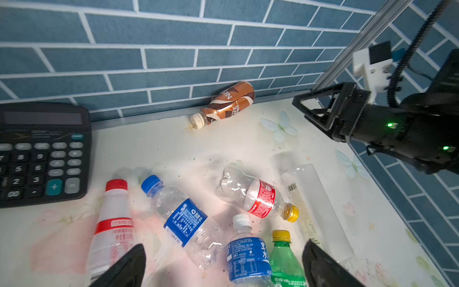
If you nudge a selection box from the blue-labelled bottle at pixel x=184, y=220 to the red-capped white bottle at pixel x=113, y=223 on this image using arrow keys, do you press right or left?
left
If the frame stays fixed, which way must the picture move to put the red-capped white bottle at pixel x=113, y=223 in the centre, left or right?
right
